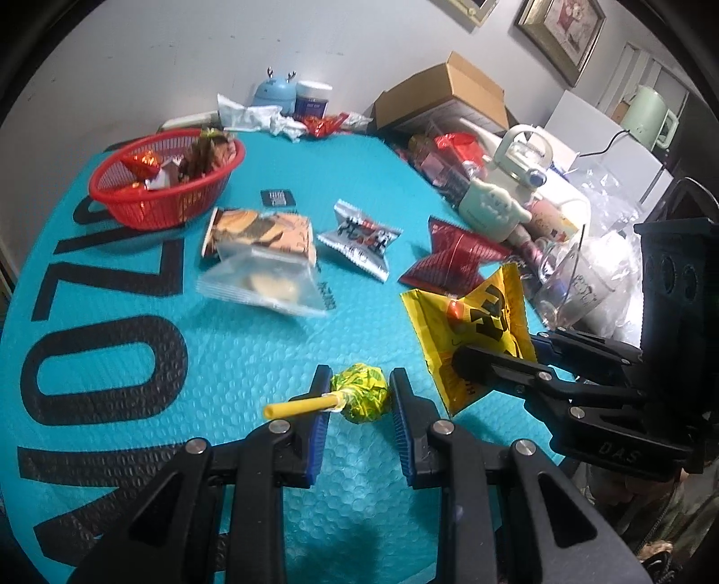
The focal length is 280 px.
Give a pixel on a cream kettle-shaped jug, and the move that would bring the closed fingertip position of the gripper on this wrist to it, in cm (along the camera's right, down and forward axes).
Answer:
[508,184], offset (21.0, -20.1, 18.8)

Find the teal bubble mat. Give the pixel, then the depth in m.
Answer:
(252, 359), 0.180 m

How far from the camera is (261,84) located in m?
0.38

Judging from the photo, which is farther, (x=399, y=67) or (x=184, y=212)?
(x=399, y=67)

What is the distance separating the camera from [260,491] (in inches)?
2.08

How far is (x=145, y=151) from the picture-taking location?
8.02 inches

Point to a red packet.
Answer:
(449, 260)

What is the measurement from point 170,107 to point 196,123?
0.313 feet

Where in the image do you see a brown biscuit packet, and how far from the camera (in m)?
[260,234], 0.224 m

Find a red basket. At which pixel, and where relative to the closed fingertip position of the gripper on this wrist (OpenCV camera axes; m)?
(166, 179), offset (-0.207, -0.169, 0.093)

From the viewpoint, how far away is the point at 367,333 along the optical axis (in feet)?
0.73

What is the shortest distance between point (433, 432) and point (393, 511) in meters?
0.12

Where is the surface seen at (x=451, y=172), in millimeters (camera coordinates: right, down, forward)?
(173, -241, 447)

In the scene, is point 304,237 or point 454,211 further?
point 454,211

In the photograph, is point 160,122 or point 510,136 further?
point 160,122

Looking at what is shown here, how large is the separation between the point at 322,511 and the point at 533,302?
373 millimetres

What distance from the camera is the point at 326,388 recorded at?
104 mm

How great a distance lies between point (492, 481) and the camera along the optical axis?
0.06m

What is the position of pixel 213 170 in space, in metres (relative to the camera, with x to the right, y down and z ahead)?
(-0.136, -0.126, 0.214)

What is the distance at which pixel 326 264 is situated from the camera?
255 millimetres

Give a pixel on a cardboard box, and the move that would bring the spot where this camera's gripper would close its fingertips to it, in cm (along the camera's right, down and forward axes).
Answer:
[449, 94], offset (17.1, -42.4, 25.2)

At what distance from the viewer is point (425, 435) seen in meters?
0.08

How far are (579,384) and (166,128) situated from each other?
61.9 cm
